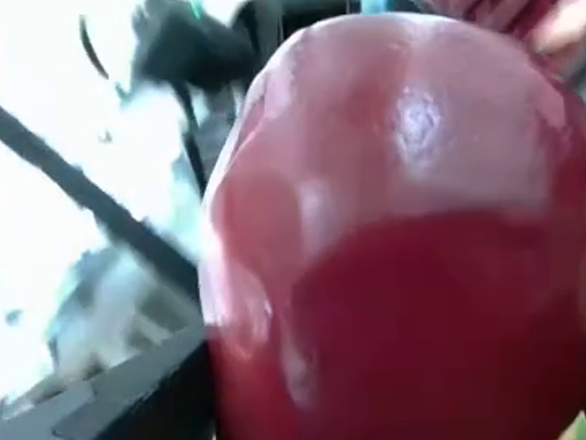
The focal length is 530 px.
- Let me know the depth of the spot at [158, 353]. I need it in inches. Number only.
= 3.4
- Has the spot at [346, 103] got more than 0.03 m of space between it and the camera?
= yes
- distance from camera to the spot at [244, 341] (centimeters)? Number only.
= 7.6
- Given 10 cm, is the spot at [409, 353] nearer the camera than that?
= yes
